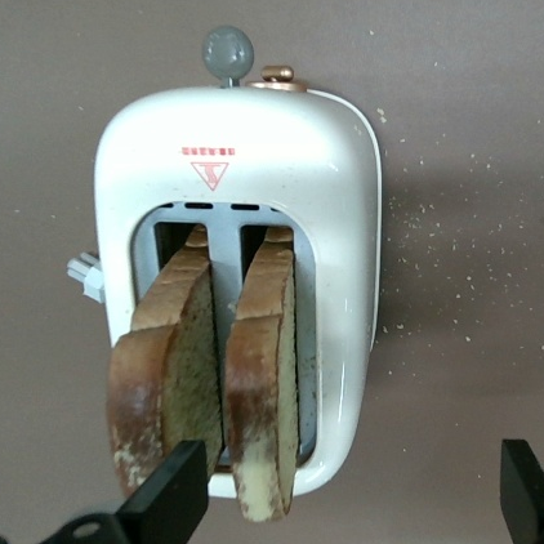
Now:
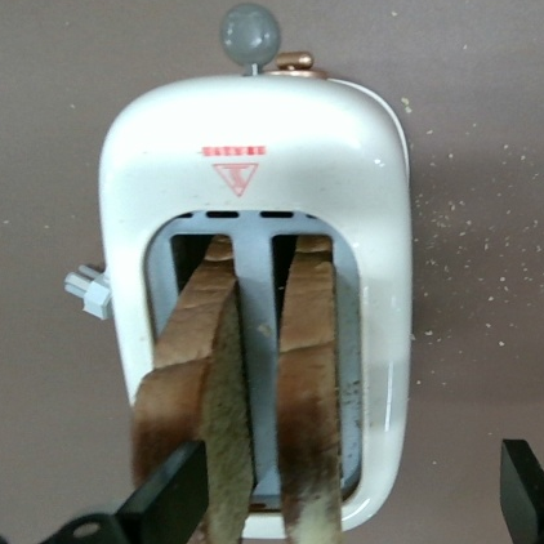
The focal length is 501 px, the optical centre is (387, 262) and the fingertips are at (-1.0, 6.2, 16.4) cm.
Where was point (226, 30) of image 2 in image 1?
[207, 48]
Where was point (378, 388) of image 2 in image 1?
[330, 362]
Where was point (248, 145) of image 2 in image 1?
[220, 146]
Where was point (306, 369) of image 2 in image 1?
[253, 333]
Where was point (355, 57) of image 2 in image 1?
[335, 71]
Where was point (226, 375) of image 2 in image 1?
[195, 343]
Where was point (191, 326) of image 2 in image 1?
[165, 298]
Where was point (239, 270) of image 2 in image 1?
[212, 254]
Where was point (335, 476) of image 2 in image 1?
[276, 425]
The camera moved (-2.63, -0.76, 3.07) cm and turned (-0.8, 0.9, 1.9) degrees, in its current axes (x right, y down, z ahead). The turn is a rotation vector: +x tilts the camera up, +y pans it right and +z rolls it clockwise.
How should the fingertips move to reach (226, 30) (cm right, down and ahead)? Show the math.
In image 1: (207, 48)
Lens distortion: small
Corrected for the turn = (207, 48) rotated by (0.8, -0.9, -1.9) degrees = (190, 45)
Parallax in x = 190 - 226 = -36 px
Pixels from centre = 190 - 387 = -197 px
Depth = (focal length · move right - pixels from centre · move ahead) / parallax = (501 · (-2.63) - (-197) · 3.07) / (-36) = (-1317.63 - (-604.79)) / (-36) = -712.84 / (-36) = 19.8 cm
Right of the camera = (x - centre x) · depth / focal length = (226 - 387) · 19.8 / 501 = -6.4 cm
Down from the camera = (y - centre y) · depth / focal length = (30 - 262) · 19.8 / 501 = -9.2 cm
Offset = (right, down, depth) - fingertips = (-6.4, -9.2, 19.8) - (-1.0, 6.2, 16.4) = (-5.4, -15.4, 3.4) cm
Between the fingers? no
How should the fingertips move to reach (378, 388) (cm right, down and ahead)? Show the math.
In image 1: (330, 362)
Lens distortion: small
Corrected for the turn = (330, 362) rotated by (0.8, -0.9, -1.9) degrees = (325, 357)
Parallax in x = 325 - 378 = -53 px
Pixels from centre = 325 - 387 = -62 px
Depth = (focal length · move right - pixels from centre · move ahead) / parallax = (501 · (-2.63) - (-62) · 3.07) / (-53) = (-1317.63 - (-190.34)) / (-53) = -1127.29 / (-53) = 21.3 cm
Right of the camera = (x - centre x) · depth / focal length = (378 - 387) · 21.3 / 501 = -0.4 cm
Down from the camera = (y - centre y) · depth / focal length = (388 - 262) · 21.3 / 501 = 5.4 cm
Offset = (right, down, depth) - fingertips = (-0.4, 5.4, 21.3) - (-1.0, 6.2, 16.4) = (0.6, -0.8, 4.9) cm
Between the fingers? no
